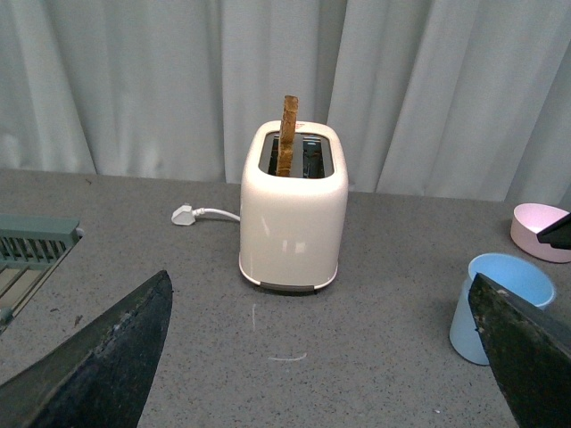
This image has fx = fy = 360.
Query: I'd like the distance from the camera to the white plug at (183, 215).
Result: 594 mm
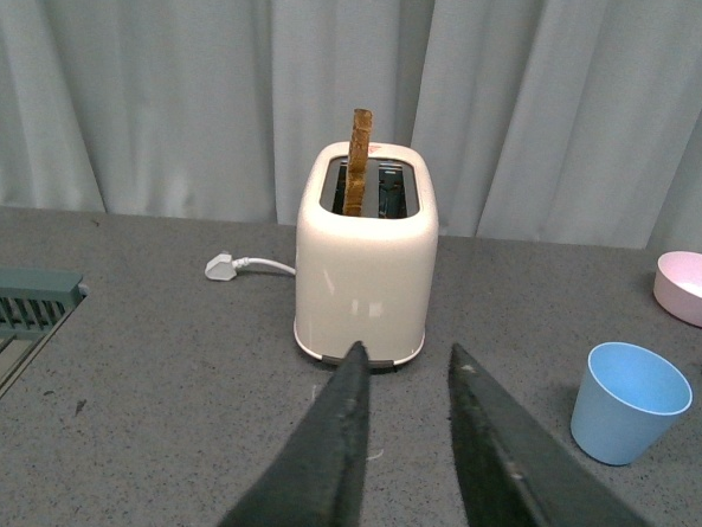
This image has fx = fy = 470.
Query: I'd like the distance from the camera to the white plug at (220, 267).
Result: 597 mm
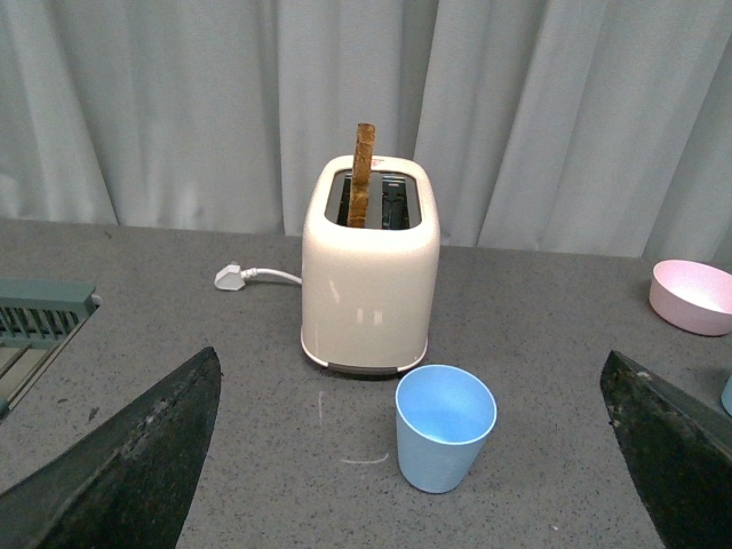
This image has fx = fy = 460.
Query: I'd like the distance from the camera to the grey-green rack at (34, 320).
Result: 581 mm
